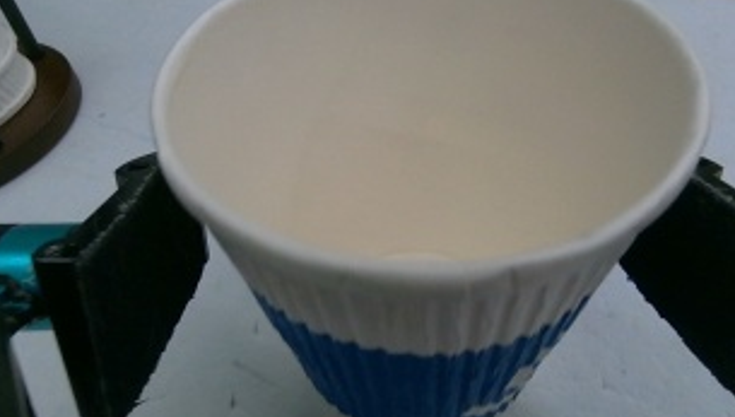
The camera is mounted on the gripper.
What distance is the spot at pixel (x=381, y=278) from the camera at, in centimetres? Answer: Looks like 4.9 centimetres.
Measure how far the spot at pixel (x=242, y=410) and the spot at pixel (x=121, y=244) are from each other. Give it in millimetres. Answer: Just about 78 millimetres.
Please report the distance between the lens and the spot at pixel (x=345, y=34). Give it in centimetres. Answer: 9.6 centimetres or so.
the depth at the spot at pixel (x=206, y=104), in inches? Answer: It's about 3.1 inches away.
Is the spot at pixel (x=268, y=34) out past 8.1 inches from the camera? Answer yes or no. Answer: no
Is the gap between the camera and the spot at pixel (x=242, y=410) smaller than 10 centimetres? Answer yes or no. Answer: no
